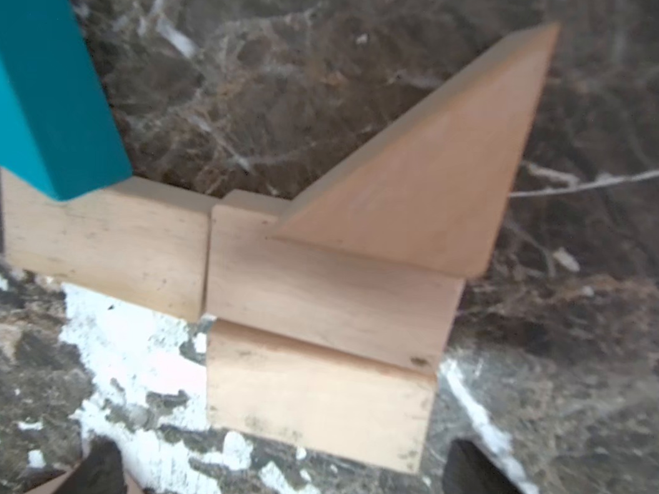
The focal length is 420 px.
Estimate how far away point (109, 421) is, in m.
0.154
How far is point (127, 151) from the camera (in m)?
0.118
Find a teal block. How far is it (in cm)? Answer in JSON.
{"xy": [5, 81], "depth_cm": 8.6}
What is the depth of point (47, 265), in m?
0.118
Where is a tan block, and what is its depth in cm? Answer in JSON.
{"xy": [301, 393], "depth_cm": 11.2}
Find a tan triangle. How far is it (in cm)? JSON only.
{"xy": [409, 203], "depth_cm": 7.5}
